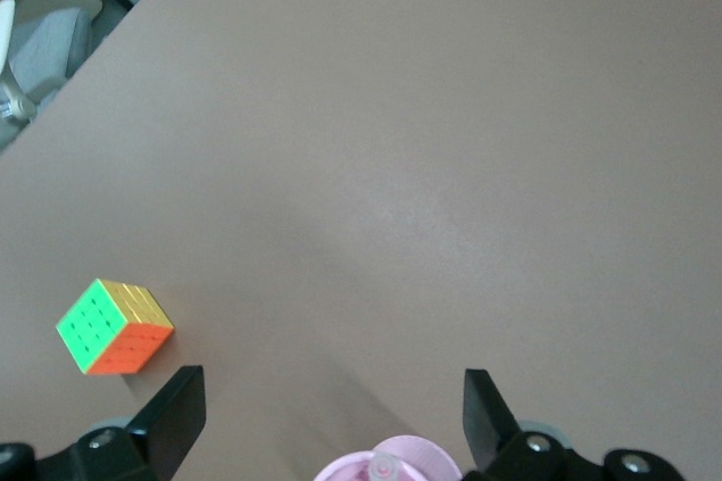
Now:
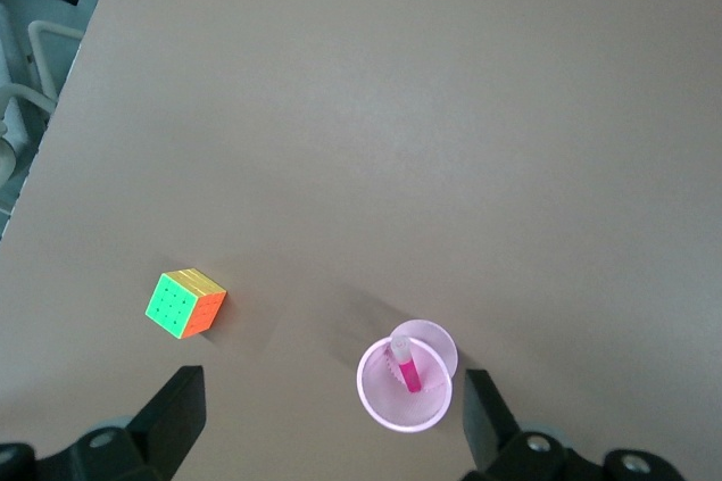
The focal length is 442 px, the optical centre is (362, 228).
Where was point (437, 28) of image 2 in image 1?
[523, 61]
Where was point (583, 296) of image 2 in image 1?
[690, 469]
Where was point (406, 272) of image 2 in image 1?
[416, 360]
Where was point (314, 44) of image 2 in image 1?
[368, 56]
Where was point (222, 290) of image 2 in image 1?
[168, 324]
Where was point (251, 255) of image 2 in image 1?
[219, 288]
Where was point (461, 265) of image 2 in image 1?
[498, 370]
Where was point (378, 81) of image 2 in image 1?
[435, 108]
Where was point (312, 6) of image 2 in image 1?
[377, 16]
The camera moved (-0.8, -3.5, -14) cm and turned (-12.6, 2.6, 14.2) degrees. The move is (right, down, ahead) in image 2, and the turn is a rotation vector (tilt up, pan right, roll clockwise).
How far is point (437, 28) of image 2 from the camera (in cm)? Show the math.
Same point in image 1: (523, 61)
Lens distortion: small
With the camera's turn undone = (523, 61) rotated by (12.6, -2.6, -14.2) degrees = (456, -96)
Disparity in y = -96 - 28 = -124 px
Pixels from centre = -96 - 228 = -324 px
Depth = (focal length × move down - pixels from centre × move ahead) / disparity = (442 × (-3.5) - (-324) × (-14)) / (-124) = (-1547 - 4536) / (-124) = -6083 / (-124) = 49.1 cm
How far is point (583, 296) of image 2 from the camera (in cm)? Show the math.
Same point in image 1: (690, 469)
Lens distortion: small
With the camera's turn undone = (690, 469) rotated by (12.6, -2.6, -14.2) degrees = (672, 276)
Disparity in x = 672 - 583 = 89 px
Pixels from centre = 672 - 362 = 310 px
Depth = (focal length × move right - pixels from centre × move ahead) / disparity = (442 × (-0.8) - 310 × (-14)) / 89 = (-353.6 - (-4340)) / 89 = 3986.4 / 89 = 44.8 cm
